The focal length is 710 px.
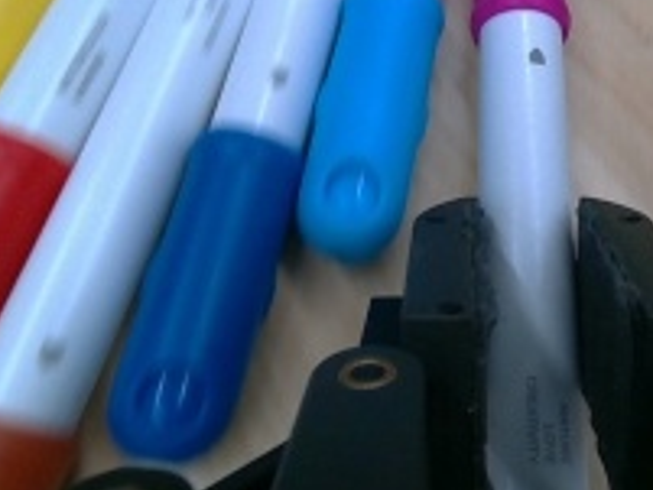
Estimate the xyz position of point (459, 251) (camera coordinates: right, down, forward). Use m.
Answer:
(0.015, 0.001, 0.080)

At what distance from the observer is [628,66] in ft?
0.40

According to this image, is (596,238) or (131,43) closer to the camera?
(596,238)

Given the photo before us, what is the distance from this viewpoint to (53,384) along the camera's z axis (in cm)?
10.0

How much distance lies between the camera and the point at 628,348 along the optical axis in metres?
0.07

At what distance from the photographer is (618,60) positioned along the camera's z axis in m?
0.12

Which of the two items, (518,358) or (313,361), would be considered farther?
(313,361)

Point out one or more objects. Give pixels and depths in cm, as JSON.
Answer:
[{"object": "magenta-capped marker", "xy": [521, 95], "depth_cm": 9.5}]

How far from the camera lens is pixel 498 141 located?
95 millimetres

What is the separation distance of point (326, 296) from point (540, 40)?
5.2 centimetres

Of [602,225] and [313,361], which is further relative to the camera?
[313,361]

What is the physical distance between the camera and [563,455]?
8.1cm

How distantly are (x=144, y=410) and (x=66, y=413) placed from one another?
1.1cm

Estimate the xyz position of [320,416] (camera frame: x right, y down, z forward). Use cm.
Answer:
(0.0, 1.5, 6.3)

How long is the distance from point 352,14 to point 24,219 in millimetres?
57

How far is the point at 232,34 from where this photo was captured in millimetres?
119

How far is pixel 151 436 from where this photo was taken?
9.7 cm
